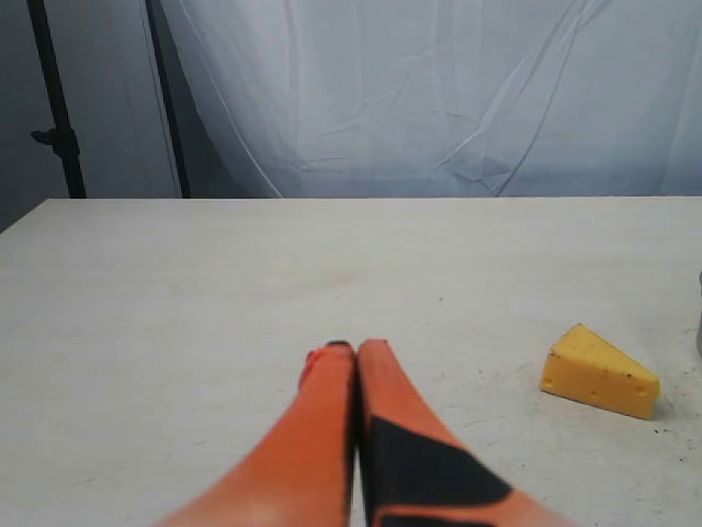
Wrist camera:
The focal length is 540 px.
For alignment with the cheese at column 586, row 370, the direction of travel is right.
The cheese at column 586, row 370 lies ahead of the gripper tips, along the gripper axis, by 20.6 centimetres.
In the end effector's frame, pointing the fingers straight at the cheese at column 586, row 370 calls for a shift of 15.5 centimetres right and 13.6 centimetres down.
